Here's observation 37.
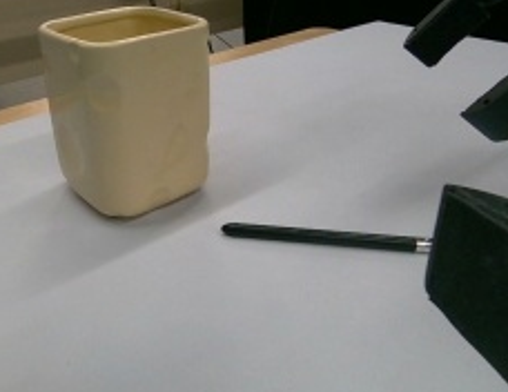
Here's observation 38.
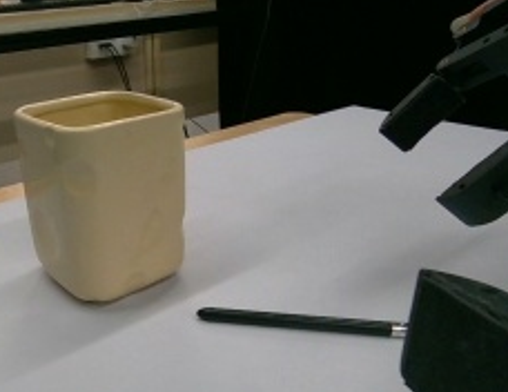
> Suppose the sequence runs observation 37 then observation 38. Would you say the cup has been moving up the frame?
no
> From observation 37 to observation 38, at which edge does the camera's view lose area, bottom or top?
bottom
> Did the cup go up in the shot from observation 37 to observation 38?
no
